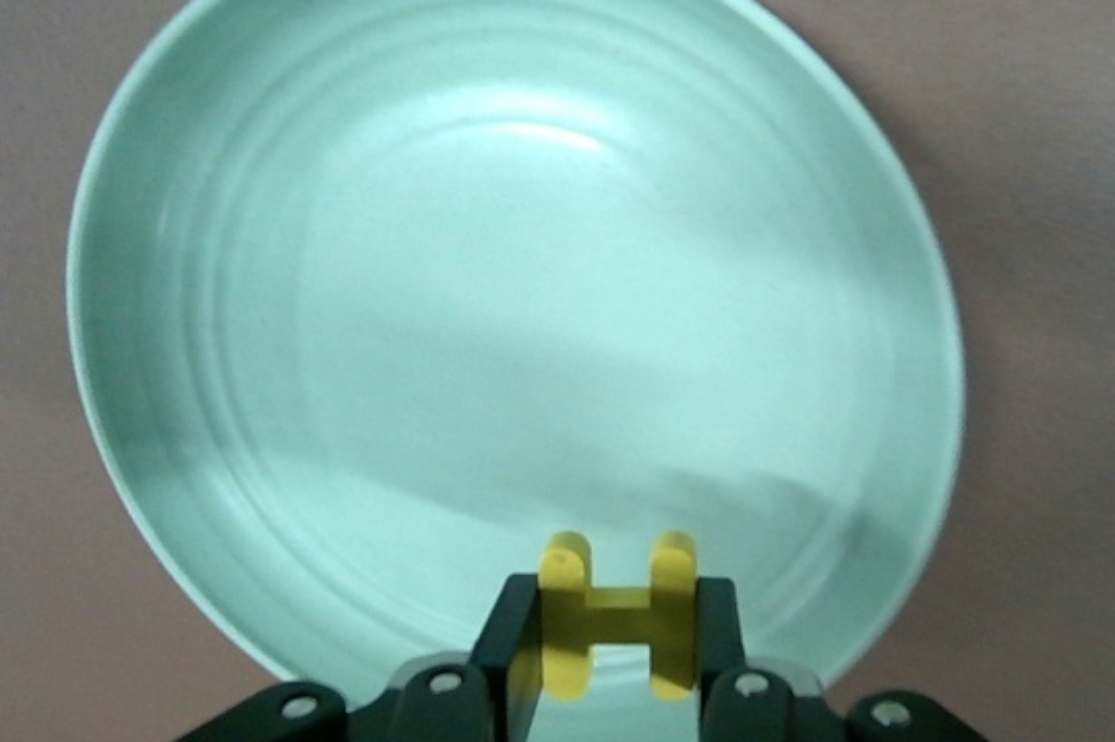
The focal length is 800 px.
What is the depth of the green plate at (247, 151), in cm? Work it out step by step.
Real size ≈ 19.2 cm
Edge pixels: (69, 316), (948, 281)
Size in pixels = √((948 - 69)² + (316 - 281)²) = 880 px
Depth = focal length × real size / size in pixels = 800 × 19.2 / 880 = 17.5 cm
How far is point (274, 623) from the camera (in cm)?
21.1
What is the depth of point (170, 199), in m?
0.18
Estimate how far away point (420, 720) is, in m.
0.11
